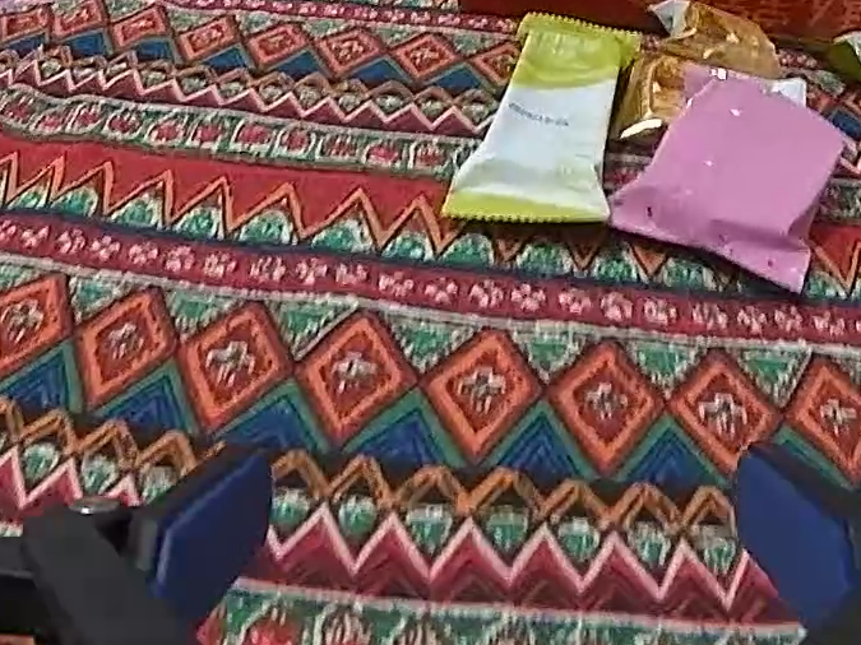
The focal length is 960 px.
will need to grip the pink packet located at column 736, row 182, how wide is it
62 mm
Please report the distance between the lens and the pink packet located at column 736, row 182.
332 mm
